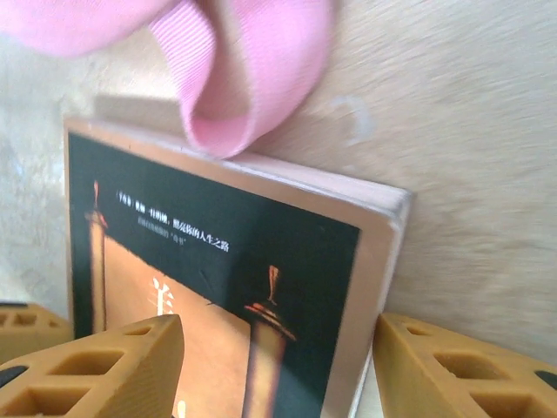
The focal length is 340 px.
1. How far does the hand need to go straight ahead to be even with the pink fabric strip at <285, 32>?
approximately 26 millimetres
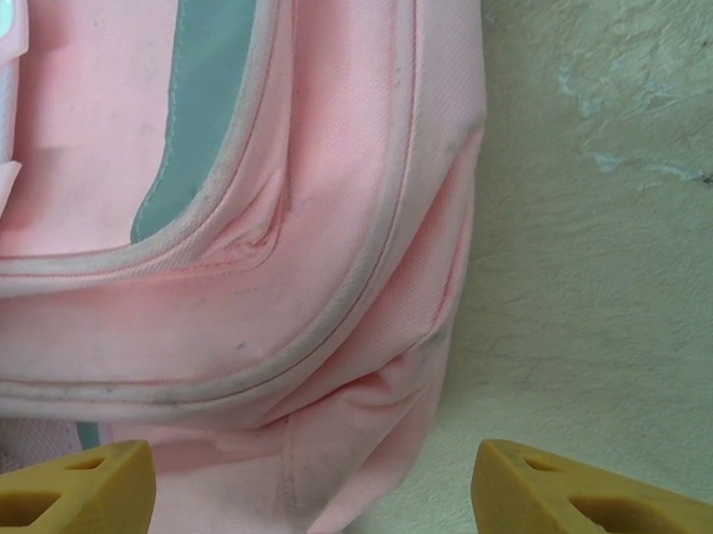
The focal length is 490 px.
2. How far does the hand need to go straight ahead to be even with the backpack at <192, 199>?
approximately 41 millimetres
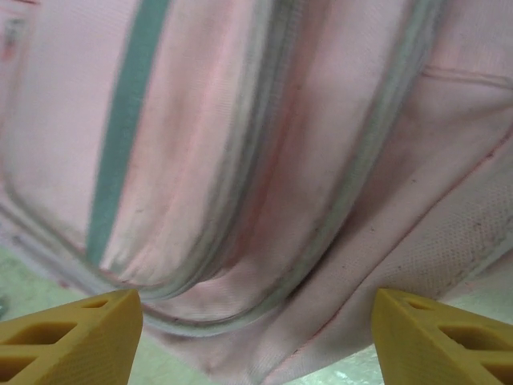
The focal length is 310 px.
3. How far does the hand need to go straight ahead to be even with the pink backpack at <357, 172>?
approximately 20 millimetres
